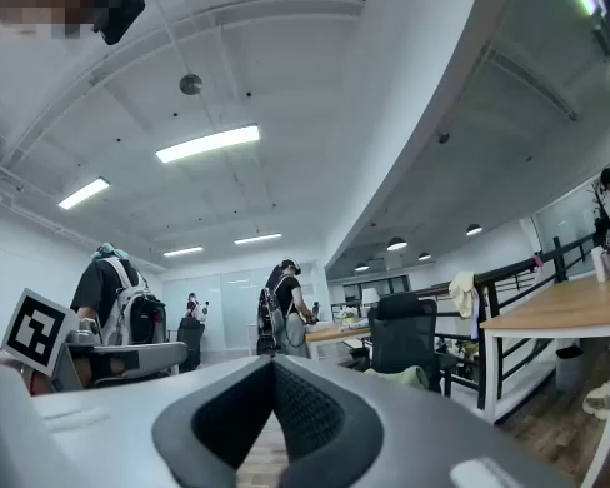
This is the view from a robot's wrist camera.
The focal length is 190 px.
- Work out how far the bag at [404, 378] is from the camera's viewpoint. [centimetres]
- 75 cm.
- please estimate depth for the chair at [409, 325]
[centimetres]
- 121 cm.
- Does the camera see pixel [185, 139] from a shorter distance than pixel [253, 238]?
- Yes.
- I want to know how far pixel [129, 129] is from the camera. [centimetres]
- 189 cm.
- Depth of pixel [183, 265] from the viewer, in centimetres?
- 532 cm.
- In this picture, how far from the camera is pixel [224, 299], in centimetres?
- 510 cm.
